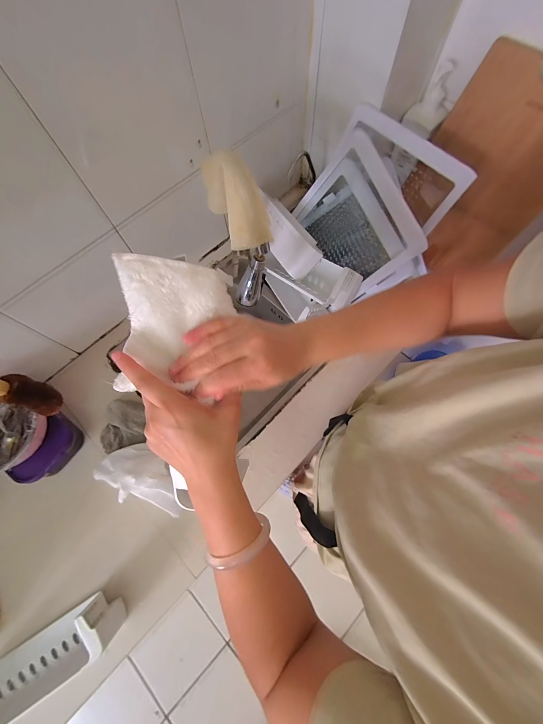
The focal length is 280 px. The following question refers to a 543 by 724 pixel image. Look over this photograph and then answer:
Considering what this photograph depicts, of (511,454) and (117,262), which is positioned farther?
(117,262)

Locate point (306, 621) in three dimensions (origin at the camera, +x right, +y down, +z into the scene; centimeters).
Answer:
(3.4, 25.5, 27.5)

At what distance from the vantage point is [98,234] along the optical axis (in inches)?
20.89

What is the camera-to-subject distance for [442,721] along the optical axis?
0.446ft

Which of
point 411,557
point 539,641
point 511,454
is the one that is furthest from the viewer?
point 411,557

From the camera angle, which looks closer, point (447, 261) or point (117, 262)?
point (117, 262)

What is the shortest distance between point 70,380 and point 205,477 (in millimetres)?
579

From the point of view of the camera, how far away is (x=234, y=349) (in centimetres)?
26.5

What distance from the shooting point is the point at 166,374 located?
278 millimetres

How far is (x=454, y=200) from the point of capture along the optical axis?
21.25 inches

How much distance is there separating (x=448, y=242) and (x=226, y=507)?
75.4 centimetres

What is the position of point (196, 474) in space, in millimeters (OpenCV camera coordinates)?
(-70, 104, 260)

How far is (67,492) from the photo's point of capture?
60.1 cm

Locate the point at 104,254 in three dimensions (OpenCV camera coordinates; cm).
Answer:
(-33.4, -21.4, 56.0)

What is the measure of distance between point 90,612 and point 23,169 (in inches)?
27.78

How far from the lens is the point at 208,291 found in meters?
0.277

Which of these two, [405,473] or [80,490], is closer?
[405,473]

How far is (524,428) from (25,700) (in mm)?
816

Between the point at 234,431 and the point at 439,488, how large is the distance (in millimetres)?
178

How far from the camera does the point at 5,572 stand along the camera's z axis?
0.544 meters

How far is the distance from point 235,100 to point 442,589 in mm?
896

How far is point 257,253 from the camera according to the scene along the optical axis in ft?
1.489

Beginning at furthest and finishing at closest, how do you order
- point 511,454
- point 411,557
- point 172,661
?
1. point 172,661
2. point 411,557
3. point 511,454
